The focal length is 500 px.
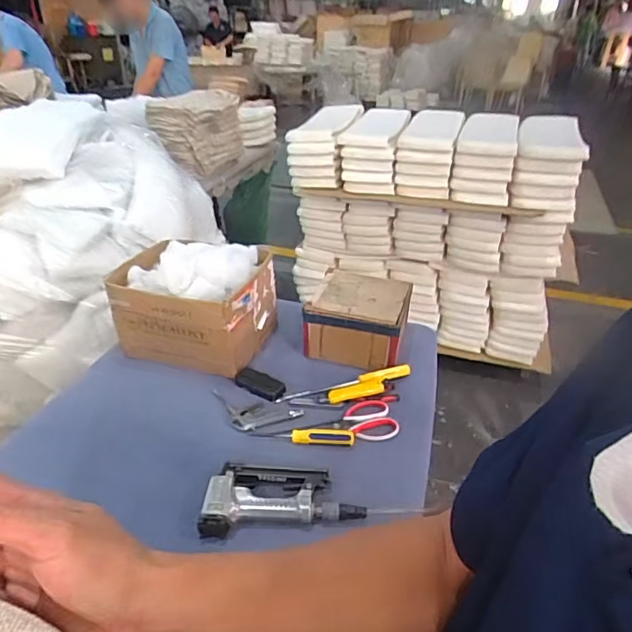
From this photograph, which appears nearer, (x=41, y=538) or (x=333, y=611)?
(x=41, y=538)

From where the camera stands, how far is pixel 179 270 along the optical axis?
107.4 cm

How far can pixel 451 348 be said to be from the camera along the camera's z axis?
228.5 cm

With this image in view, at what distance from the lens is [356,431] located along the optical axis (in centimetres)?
95.4

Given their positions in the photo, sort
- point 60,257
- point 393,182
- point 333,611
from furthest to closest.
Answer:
point 393,182
point 60,257
point 333,611

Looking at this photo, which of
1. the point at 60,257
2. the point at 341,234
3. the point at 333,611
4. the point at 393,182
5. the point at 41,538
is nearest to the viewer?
the point at 41,538

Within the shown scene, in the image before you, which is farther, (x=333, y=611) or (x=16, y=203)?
(x=16, y=203)

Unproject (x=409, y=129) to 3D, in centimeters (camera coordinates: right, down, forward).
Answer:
(33.4, -66.9, 180.7)

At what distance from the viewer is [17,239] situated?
1.551 m

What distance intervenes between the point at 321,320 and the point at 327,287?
0.103 metres

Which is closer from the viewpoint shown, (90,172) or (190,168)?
(90,172)

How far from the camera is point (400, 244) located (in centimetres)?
209.7

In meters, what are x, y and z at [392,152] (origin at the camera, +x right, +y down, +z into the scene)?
(0.282, -0.599, 1.849)

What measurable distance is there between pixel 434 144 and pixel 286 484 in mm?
1357

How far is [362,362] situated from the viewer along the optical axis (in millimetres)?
1144

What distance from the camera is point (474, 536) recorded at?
339 millimetres

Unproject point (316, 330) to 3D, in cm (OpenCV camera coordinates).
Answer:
(0.1, 3.1, 110.3)

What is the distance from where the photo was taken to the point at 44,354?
1679 millimetres

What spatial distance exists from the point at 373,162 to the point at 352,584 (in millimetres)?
1728

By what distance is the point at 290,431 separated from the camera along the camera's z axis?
955 mm

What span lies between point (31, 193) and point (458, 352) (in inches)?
70.39

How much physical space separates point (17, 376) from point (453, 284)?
1.698 meters

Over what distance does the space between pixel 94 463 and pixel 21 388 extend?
1.132 m
